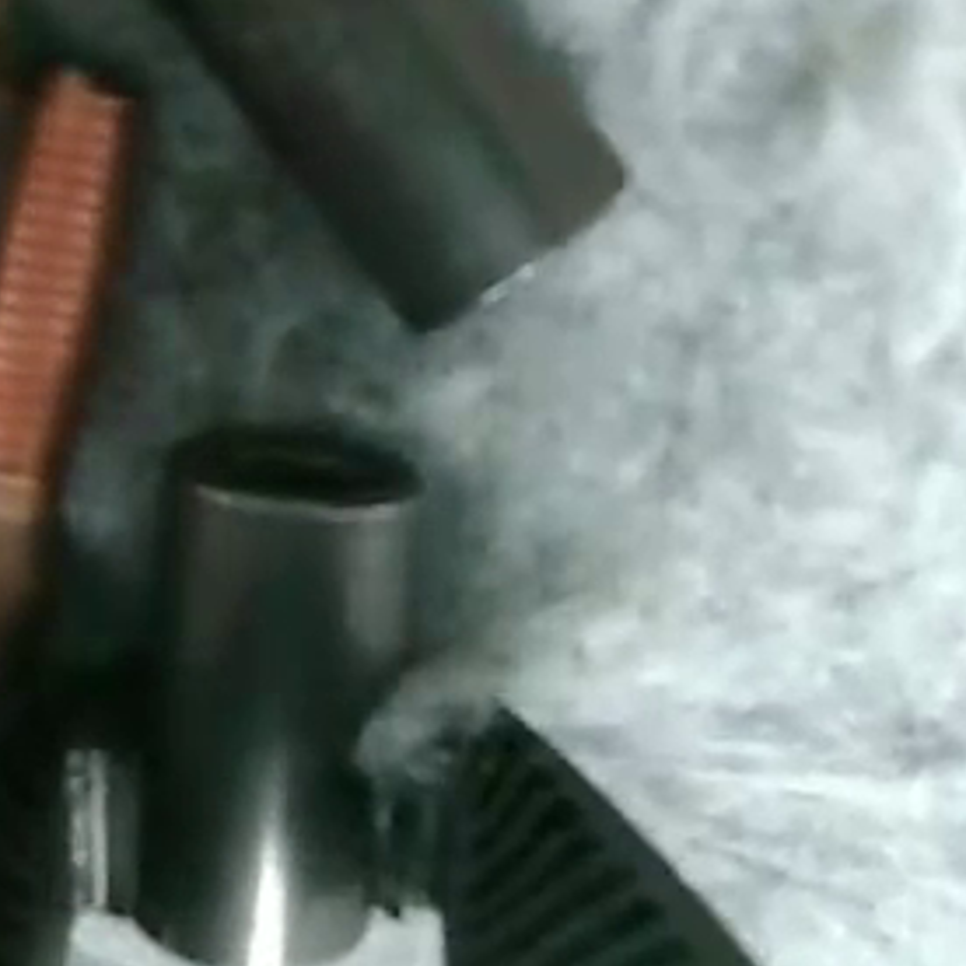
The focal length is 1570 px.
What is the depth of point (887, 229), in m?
0.114
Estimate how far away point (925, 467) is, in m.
0.118
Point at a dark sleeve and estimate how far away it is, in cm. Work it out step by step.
Pixel: (278, 603)
Edge pixels: (132, 679), (371, 716)
Apparent span = sqrt((371 - 132)^2 + (716 - 679)^2) = 242 px
True span ≈ 1.7 cm
Depth = focal length * true span / apparent span = 1570 * 1.7 / 242 = 11.0 cm
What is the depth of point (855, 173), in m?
0.113
